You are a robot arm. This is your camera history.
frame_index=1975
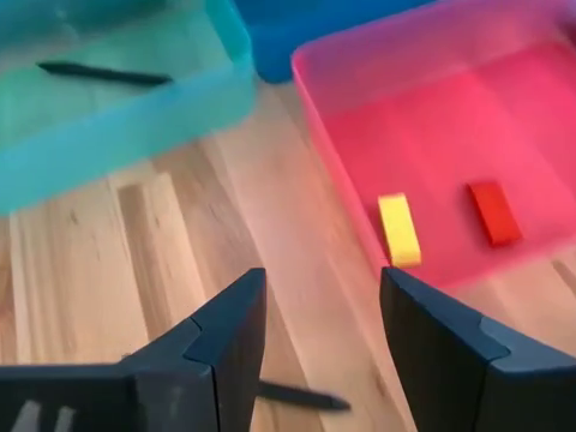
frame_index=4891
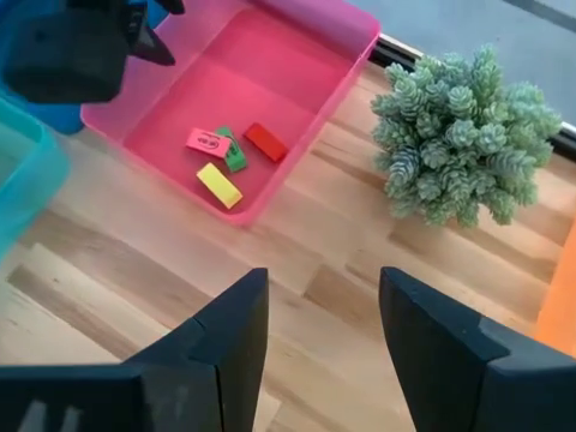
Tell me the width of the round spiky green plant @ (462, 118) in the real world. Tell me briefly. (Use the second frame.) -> Maybe 5.7 in.
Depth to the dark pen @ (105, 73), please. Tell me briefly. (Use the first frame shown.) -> Approximately 14.3 in.
